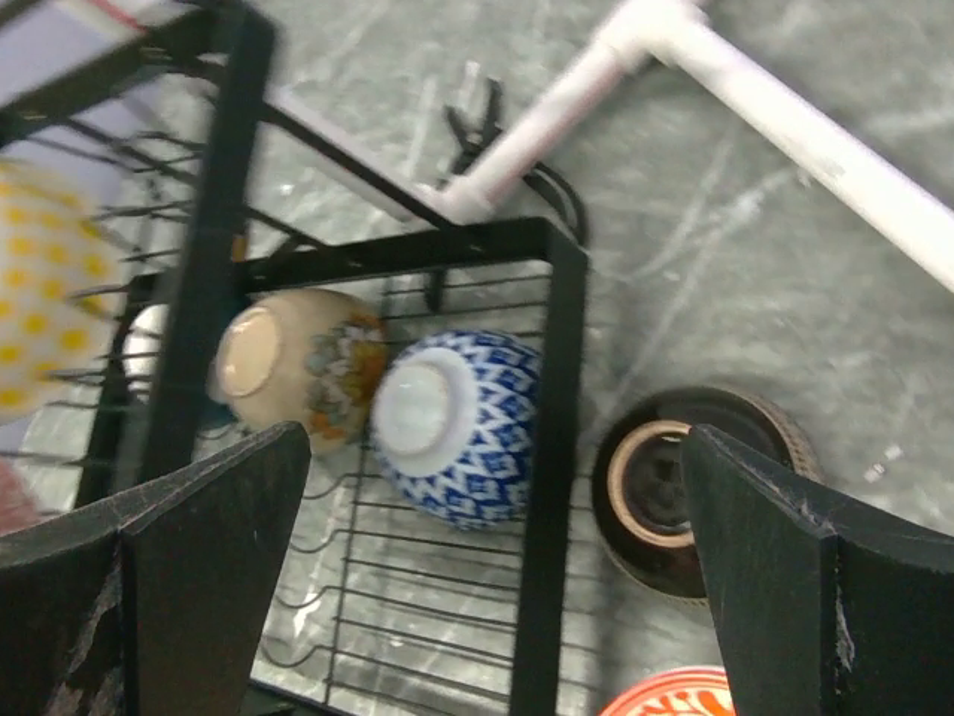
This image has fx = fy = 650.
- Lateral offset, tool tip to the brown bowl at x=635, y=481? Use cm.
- 5.7 centimeters to the right.
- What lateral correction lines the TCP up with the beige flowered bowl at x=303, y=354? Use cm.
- 12.6 centimeters to the left.
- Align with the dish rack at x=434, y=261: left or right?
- Left.
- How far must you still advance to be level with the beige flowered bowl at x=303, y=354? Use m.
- 0.171 meters.
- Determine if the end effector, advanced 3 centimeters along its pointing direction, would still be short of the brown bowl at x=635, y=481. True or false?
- True.
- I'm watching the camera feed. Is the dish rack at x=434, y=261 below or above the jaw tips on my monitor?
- Above.
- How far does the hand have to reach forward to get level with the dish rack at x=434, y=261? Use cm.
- 22.4 centimeters.
